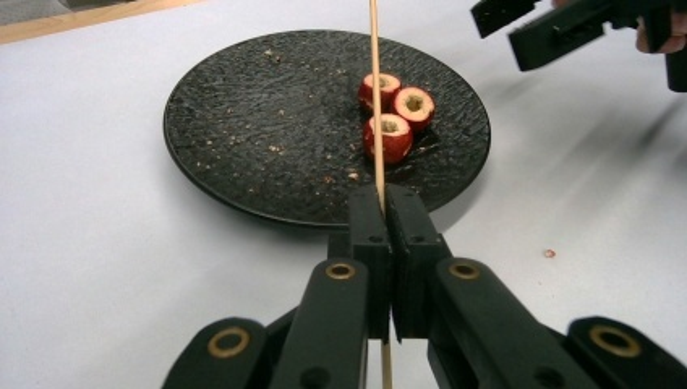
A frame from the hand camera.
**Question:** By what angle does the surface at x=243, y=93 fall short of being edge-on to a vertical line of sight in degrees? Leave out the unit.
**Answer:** 81

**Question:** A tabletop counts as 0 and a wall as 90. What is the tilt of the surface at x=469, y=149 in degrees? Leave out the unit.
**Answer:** 17

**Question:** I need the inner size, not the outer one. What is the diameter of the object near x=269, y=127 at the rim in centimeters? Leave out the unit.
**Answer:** 19

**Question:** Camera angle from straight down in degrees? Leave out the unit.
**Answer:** 41

